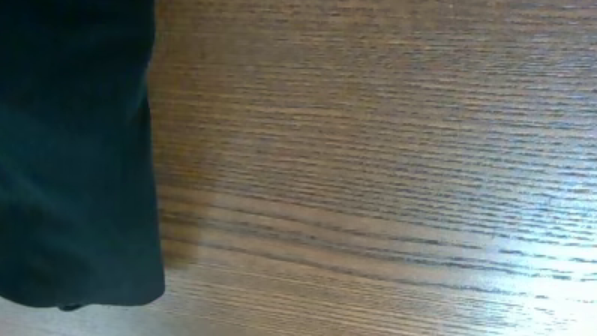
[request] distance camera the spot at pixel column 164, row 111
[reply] The z-distance from the camera to the spot at pixel column 164, row 111 is 18.6 centimetres.
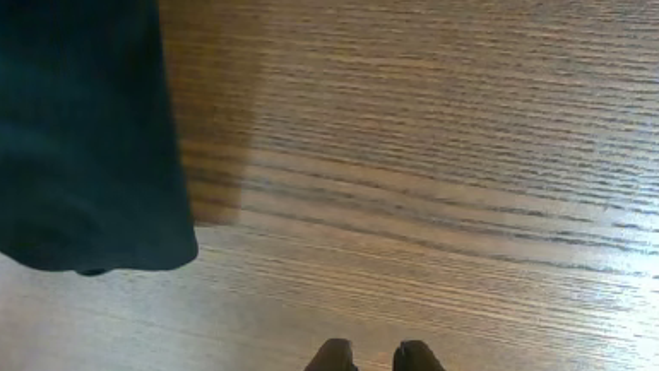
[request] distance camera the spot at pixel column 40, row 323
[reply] The z-distance from the camera to the spot at pixel column 40, row 323 is 29.9 centimetres.
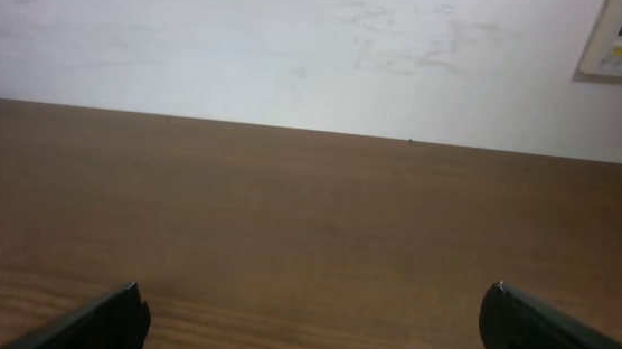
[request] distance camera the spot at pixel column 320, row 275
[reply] The z-distance from the camera to the spot at pixel column 320, row 275 is 33.9 centimetres.
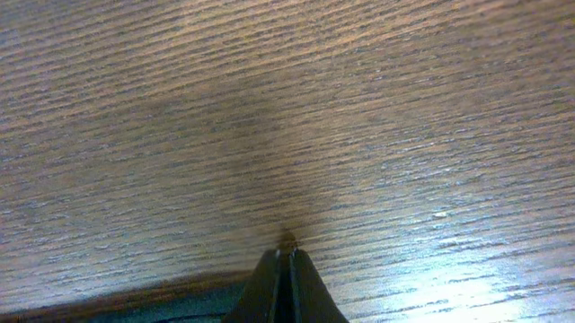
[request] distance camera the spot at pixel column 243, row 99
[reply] The z-distance from the camera to the spot at pixel column 243, row 99 is 9.7 centimetres.
